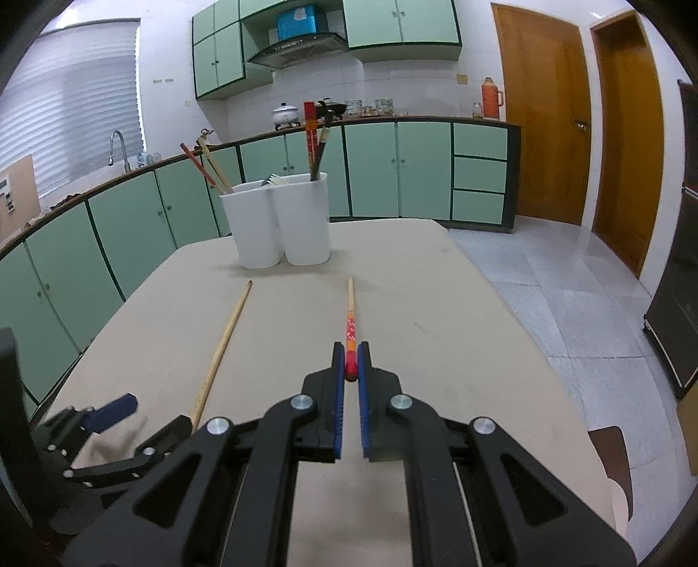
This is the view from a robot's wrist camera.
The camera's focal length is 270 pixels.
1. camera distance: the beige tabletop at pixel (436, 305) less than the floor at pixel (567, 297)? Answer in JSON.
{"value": true}
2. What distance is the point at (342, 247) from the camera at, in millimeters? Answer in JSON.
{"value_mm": 420}
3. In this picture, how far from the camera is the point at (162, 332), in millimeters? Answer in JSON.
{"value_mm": 273}
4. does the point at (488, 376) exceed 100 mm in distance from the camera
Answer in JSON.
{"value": true}
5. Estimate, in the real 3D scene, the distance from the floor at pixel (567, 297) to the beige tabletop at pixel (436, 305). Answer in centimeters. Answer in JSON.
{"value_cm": 123.4}
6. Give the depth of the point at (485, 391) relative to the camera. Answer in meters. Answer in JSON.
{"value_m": 0.180}
